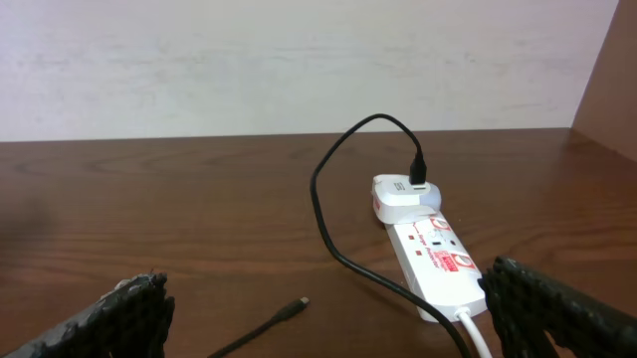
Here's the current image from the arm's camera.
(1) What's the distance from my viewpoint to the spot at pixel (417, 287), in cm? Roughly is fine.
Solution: 28 cm
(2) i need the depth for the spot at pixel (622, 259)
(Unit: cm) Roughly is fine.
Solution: 33 cm
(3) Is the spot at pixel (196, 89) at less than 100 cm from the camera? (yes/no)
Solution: yes
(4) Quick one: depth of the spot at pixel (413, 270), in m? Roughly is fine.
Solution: 0.29 m
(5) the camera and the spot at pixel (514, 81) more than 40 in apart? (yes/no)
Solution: no
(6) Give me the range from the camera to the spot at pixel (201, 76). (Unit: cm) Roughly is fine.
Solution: 55 cm
